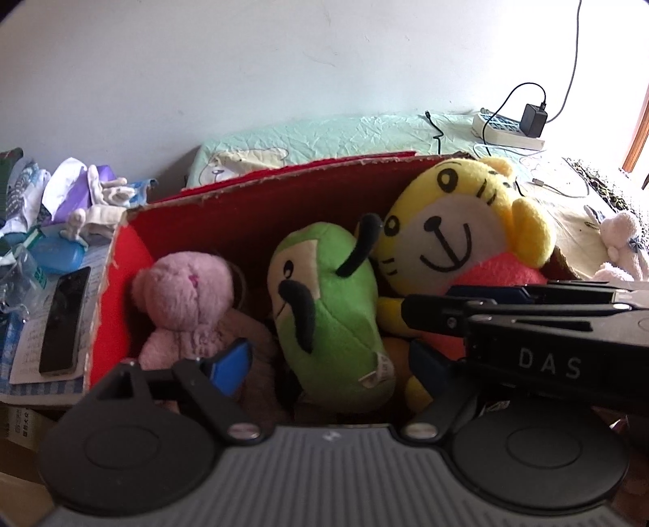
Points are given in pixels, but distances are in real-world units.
- point [363, 378] ↔ point [532, 119] distance: 62.1 centimeters
- straight-line distance point [281, 146] to point [304, 220]: 32.1 centimeters
- camera depth of point [304, 220]: 24.4 centimeters
- point [281, 146] camera depth: 50.2 centimeters
- depth to point [532, 119]: 46.3 centimeters
- camera distance point [506, 144] minus point [519, 377]: 44.2 centimeters
- point [363, 378] vs point [322, 266] nearer camera: Point [363, 378]
